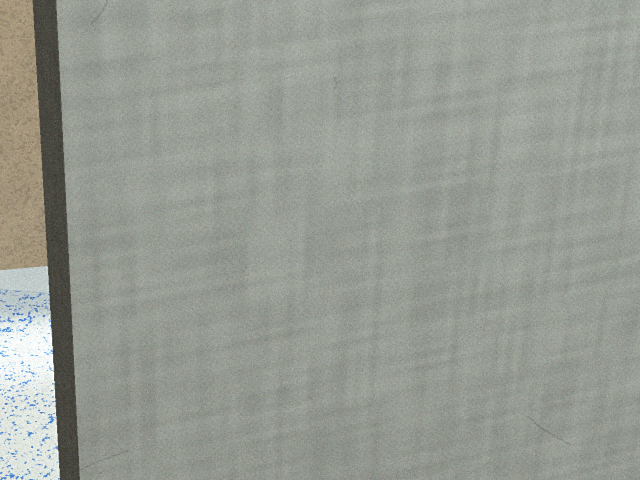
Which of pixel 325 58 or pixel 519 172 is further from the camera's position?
pixel 519 172

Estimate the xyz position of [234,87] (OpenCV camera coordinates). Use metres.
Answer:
(-0.017, -0.031, 0.346)

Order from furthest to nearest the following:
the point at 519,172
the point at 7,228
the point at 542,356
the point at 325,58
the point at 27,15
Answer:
the point at 7,228 → the point at 27,15 → the point at 542,356 → the point at 519,172 → the point at 325,58

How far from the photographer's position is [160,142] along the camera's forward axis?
1.134 feet

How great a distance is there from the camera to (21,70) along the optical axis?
0.755 m

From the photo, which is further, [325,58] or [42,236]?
[42,236]

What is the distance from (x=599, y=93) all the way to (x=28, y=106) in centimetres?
42.9

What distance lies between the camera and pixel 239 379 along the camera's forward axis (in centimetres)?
38.4

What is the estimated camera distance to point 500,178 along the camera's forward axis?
0.384m

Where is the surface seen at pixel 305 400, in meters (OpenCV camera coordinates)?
(-0.003, 0.037, 0.394)

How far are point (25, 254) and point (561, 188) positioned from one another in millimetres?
454

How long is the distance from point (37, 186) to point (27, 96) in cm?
4.6

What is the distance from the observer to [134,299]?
0.362m

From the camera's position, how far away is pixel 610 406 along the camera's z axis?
17.08 inches

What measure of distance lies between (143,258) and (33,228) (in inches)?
17.70

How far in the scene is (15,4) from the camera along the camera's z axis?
2.425 ft

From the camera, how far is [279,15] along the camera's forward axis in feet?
1.121

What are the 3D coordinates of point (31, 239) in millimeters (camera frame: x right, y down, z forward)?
(-134, 0, 800)

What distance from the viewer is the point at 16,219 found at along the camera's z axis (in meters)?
0.793

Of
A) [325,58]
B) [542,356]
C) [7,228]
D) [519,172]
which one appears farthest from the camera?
[7,228]

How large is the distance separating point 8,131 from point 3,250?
62 millimetres
